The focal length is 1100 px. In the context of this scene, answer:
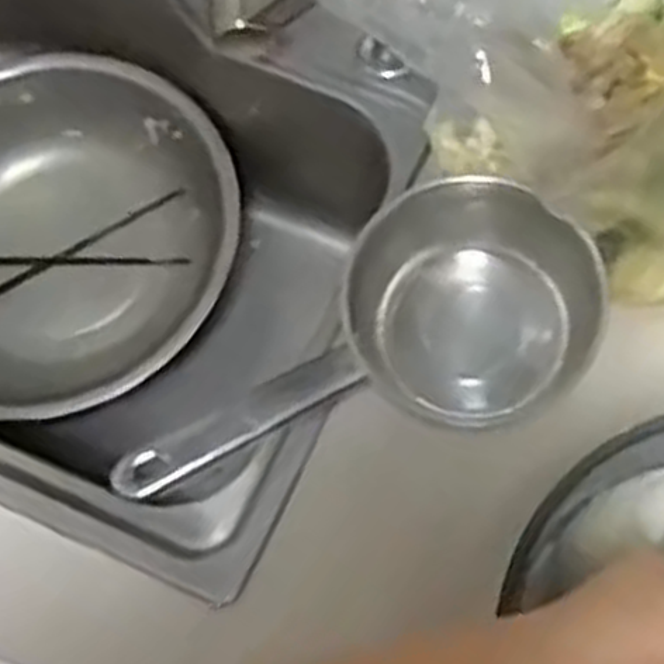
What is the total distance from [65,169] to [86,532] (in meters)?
0.37

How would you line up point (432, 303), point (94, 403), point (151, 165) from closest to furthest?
point (432, 303), point (94, 403), point (151, 165)

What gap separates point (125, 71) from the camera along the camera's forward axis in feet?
3.16

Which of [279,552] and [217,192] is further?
[217,192]

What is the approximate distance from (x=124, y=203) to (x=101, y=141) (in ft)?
0.20

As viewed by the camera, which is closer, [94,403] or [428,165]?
[428,165]

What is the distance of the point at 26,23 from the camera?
1.03m

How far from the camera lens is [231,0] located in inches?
28.20

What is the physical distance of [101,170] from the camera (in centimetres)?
95.6

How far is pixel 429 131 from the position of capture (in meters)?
0.75

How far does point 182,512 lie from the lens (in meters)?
0.70

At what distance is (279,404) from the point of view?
0.65 m

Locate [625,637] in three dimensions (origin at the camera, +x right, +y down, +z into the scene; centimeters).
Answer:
(12.0, 12.5, 44.2)

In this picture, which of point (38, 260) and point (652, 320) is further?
point (38, 260)

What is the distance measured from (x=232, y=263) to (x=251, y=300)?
0.08 meters

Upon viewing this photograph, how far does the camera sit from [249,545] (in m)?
0.67

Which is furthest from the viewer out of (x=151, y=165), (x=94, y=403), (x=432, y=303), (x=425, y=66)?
(x=151, y=165)

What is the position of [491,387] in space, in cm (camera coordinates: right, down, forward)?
(10.5, 3.6, 71.3)

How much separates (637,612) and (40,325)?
0.63 meters

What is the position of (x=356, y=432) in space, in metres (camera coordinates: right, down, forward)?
(0.016, 0.065, 0.716)

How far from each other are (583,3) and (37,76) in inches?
19.49

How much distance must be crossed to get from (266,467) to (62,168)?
398 millimetres

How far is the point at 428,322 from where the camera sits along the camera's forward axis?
70.4 centimetres
